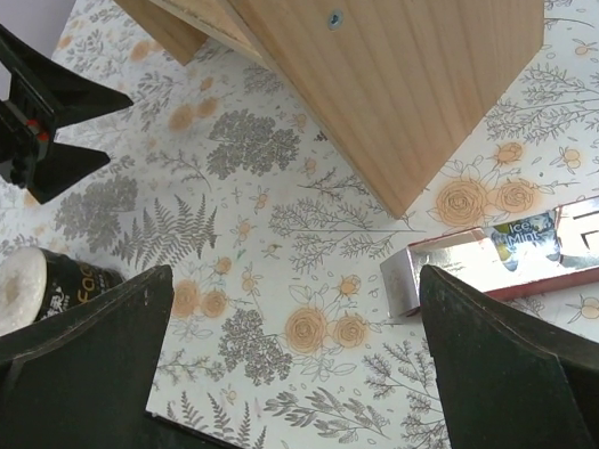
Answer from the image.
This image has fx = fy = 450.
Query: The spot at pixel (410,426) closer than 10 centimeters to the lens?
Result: nope
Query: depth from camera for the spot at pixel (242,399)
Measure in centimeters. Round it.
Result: 40 centimeters
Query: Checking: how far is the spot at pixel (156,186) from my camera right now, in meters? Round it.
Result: 0.55 meters
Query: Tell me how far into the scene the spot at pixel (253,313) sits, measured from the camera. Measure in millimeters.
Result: 425 millimeters
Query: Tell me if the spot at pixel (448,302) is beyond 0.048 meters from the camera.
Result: yep
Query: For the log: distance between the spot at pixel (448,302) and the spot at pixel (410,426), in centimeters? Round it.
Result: 25 centimeters
